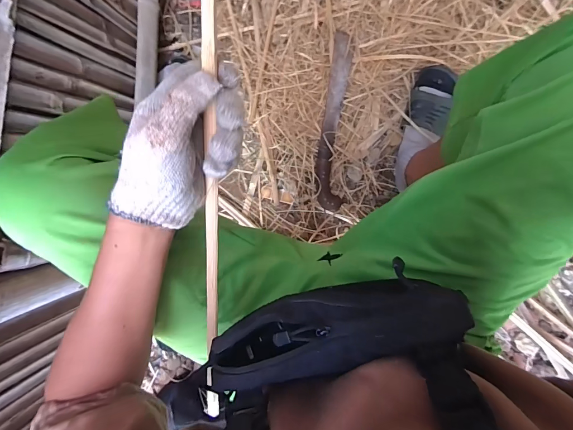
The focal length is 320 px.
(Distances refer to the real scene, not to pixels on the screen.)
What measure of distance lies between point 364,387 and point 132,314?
23.9 cm

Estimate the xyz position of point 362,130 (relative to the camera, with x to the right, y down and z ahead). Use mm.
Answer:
(183, -204, 767)

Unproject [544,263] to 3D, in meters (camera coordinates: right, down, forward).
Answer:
(0.281, 0.053, 0.344)

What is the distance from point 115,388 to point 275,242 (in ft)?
0.906

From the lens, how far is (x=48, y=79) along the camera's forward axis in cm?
58.0

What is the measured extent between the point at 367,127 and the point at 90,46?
0.604 m

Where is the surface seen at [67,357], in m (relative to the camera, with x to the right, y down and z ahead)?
(-0.224, 0.145, 0.345)

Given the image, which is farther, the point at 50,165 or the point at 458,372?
the point at 50,165

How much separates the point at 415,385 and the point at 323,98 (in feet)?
2.113

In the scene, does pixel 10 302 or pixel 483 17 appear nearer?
pixel 10 302

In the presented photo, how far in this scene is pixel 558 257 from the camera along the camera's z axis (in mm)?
340

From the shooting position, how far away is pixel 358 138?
0.770m

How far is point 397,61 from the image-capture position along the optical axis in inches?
27.63

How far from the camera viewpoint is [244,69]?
0.783 m

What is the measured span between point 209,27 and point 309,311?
10.26 inches

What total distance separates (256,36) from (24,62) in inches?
17.90

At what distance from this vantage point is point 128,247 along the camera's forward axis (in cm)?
30.8

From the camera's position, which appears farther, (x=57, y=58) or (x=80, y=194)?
(x=57, y=58)

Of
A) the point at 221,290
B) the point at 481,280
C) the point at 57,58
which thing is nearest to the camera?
the point at 481,280

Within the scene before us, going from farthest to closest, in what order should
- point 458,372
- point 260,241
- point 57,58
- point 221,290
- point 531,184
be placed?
point 57,58 → point 260,241 → point 221,290 → point 531,184 → point 458,372

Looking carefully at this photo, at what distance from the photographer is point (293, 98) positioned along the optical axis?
0.756 meters

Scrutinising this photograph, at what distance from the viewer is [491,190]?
34.0 cm

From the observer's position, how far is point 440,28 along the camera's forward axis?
68.4cm
